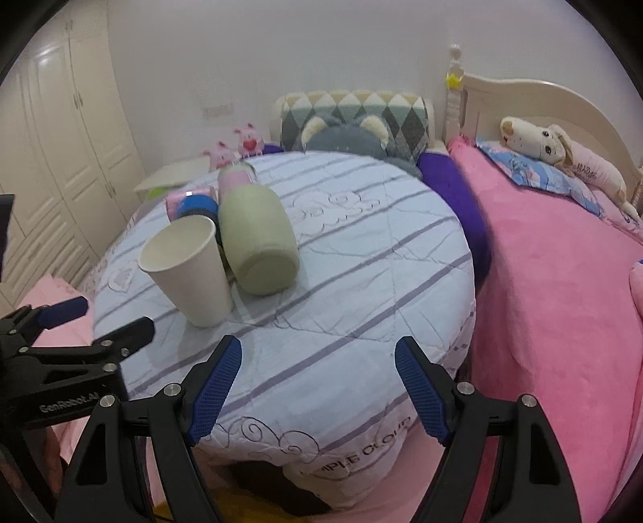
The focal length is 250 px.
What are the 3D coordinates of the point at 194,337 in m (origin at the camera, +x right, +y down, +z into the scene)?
(-0.115, 0.058, 0.208)

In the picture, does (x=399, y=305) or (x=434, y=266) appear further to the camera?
(x=434, y=266)

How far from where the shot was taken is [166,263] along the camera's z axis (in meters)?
0.191

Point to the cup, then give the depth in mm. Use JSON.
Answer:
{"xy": [189, 270], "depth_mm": 162}

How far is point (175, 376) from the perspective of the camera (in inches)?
7.09

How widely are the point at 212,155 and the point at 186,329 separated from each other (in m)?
0.714

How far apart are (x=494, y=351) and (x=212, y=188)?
626 millimetres

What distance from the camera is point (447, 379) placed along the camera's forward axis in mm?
76

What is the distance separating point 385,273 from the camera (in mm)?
238

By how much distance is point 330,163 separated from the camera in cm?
44.3

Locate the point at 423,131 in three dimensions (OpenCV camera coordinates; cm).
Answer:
(44.5, -59.8, 83.7)

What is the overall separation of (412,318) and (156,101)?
194.6 centimetres

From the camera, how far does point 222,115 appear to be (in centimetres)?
118.0

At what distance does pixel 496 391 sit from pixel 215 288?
55.0 cm

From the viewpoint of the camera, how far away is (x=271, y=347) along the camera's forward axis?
0.196 metres

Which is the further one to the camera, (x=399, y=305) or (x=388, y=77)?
(x=388, y=77)

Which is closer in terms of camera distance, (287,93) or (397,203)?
(397,203)

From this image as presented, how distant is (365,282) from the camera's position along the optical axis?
233 mm
